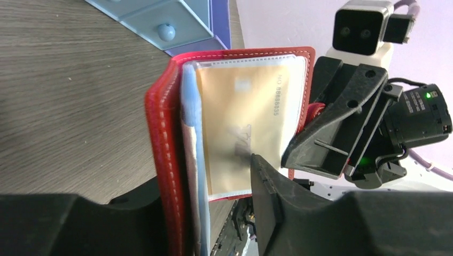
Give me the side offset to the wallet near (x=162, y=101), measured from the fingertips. 1.5 centimetres left
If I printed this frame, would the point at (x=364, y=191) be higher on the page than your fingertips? no
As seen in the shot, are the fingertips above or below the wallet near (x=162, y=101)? below
